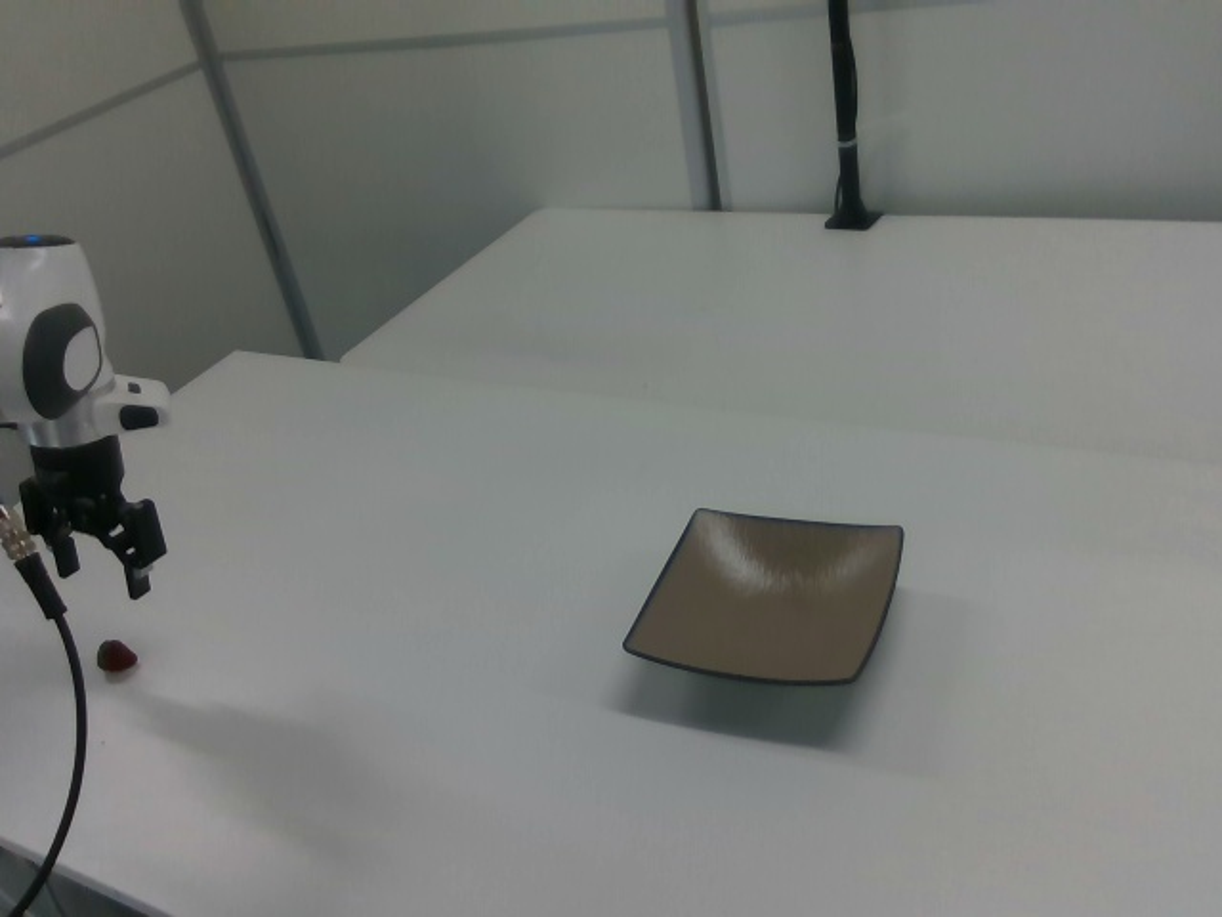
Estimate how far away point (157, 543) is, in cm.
109.8
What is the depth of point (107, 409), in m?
1.036
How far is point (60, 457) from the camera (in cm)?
103.9
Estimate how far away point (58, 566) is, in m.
1.144
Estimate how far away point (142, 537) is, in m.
1.079
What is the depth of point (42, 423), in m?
1.016
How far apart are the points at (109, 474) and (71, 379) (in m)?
0.159
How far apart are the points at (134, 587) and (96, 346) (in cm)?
25.6
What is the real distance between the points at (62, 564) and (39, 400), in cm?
28.9
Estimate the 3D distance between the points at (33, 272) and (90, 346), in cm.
7.3
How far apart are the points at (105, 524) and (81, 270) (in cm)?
24.4
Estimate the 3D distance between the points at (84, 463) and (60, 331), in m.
0.166
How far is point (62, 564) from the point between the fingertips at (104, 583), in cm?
4.6
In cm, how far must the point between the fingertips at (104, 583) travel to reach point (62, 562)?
4.7
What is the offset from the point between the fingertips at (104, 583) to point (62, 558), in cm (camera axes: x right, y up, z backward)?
-4.1, 2.5, 0.0
